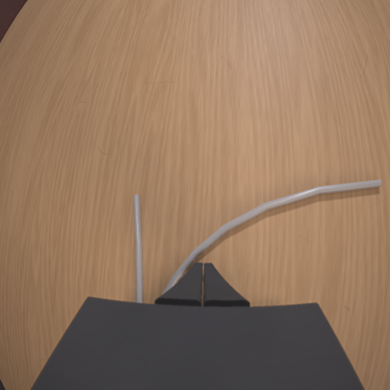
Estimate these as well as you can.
[request] The surface at <334, 121> to the surface at <93, 189>, how far? Reply in plain English.
[reply] Looks like 17.4 centimetres.
[request] Which of these is closer to the viewer: the surface at <53, 162> or the surface at <334, 121>? Reply in plain English.
[reply] The surface at <334, 121>.
[request] how far away is the surface at <244, 336> from the camera in this shot
Reply in plain English.
[reply] That's 6.9 centimetres.
